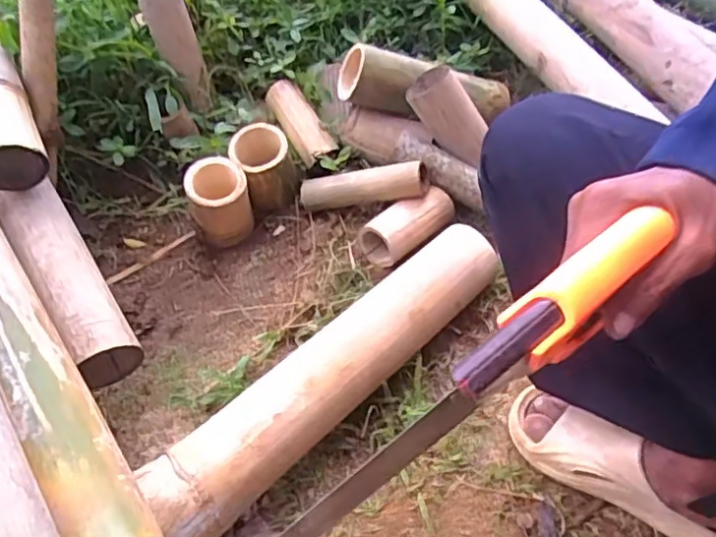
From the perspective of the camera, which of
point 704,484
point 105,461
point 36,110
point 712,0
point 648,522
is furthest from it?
point 712,0

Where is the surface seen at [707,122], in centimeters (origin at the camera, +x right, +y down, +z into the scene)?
(20.1, -8.4, 35.6)

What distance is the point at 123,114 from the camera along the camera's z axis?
0.879 metres

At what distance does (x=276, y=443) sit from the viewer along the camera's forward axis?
23.45 inches

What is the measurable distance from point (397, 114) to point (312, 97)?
147 millimetres

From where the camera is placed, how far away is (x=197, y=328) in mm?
789

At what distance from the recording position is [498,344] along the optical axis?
0.324 metres

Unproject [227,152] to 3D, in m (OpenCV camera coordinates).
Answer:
(-0.173, -0.153, 0.821)

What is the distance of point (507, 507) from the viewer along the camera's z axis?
658 mm

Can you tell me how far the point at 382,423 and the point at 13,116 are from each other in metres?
0.518

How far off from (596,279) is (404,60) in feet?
1.948

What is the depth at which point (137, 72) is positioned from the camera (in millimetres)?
910

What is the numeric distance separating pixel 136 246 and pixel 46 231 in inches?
8.30

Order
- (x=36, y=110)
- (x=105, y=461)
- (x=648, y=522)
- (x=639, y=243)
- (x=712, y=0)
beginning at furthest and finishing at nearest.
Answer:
(x=712, y=0) > (x=36, y=110) > (x=648, y=522) > (x=105, y=461) > (x=639, y=243)

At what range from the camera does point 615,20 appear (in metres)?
0.865

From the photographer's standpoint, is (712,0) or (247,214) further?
(712,0)

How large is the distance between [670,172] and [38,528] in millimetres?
429

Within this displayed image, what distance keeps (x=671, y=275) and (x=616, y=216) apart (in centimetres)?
4.2

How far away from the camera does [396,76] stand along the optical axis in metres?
0.837

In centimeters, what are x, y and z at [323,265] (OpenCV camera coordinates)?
(-4.7, -0.5, 82.4)

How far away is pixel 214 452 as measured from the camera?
22.74 inches

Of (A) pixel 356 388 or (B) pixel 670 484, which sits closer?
(B) pixel 670 484

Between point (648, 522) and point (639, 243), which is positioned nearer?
point (639, 243)
